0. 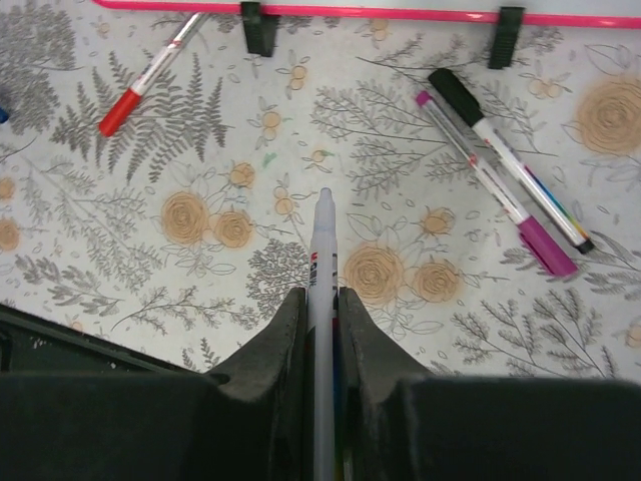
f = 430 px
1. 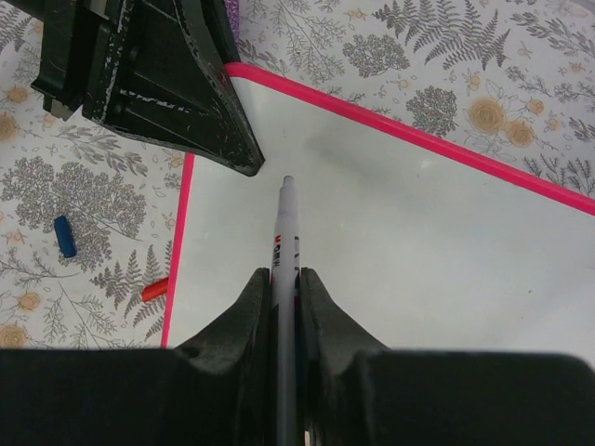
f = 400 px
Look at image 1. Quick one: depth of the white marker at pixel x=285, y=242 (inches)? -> 5.6 inches
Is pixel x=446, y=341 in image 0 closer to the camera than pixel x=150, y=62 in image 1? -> No
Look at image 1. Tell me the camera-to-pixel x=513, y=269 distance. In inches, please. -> 8.5 inches
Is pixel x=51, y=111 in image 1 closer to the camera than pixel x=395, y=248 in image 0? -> Yes
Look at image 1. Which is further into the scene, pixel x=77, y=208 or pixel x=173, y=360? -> Pixel x=77, y=208
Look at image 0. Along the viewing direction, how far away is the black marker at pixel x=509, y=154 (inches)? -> 10.0 inches
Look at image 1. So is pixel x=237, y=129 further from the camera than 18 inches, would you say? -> No
